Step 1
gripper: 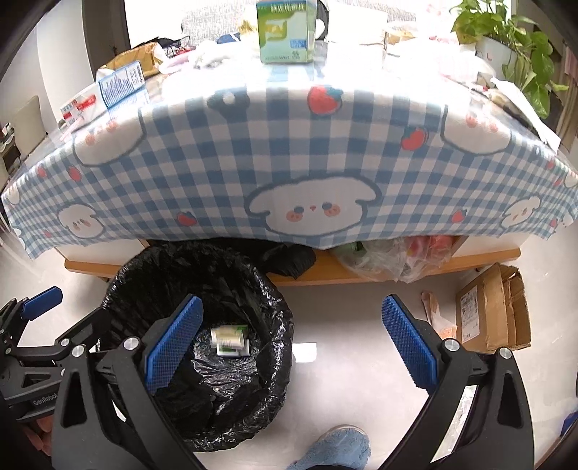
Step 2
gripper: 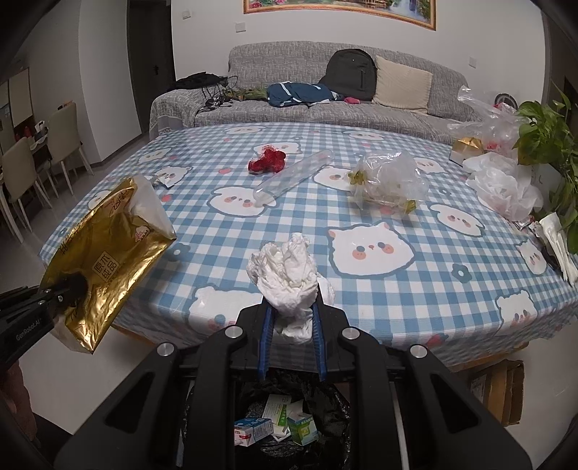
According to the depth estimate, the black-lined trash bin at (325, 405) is 314 mm from the camera.
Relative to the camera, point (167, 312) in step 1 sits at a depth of 342 mm.
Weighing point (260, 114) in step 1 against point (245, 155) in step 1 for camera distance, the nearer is point (260, 114) in step 1.
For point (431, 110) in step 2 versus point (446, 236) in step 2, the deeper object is point (431, 110) in step 2.
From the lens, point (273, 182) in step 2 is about 337 mm away.
